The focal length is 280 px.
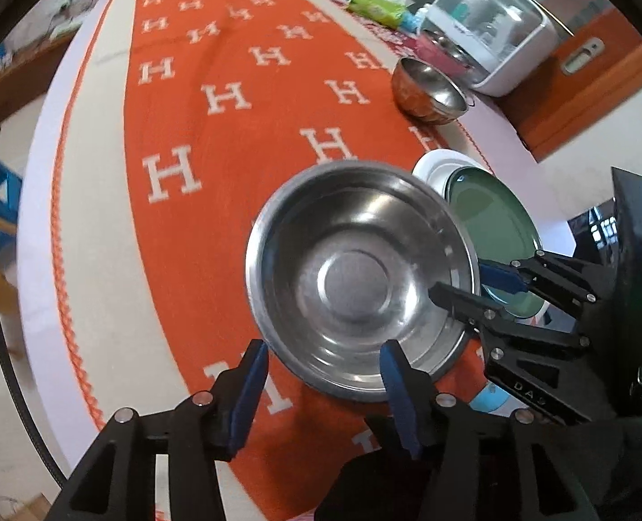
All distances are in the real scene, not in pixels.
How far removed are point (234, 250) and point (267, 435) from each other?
12.9 cm

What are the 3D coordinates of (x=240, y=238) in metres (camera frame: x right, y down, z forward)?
(-0.058, -0.016, 0.192)

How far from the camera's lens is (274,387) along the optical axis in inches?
6.53

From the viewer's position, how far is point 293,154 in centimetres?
23.3

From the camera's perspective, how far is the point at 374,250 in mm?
197

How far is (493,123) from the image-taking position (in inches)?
17.28

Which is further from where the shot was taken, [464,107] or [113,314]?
[464,107]

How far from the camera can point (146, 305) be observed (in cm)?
15.5

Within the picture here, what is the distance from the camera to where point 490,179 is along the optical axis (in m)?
0.277

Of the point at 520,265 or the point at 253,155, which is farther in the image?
the point at 253,155

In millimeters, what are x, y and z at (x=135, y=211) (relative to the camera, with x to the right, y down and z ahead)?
(-138, -39, 172)

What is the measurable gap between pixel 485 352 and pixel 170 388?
0.187 metres

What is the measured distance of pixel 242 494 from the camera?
0.130 meters

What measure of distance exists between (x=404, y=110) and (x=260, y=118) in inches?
7.85

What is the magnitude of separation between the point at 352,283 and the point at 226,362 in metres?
0.100

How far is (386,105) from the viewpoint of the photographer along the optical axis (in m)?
0.310

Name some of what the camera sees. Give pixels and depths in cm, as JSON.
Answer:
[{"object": "steel bowl", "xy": [359, 278], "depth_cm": 19.3}]

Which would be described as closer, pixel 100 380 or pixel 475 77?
pixel 100 380
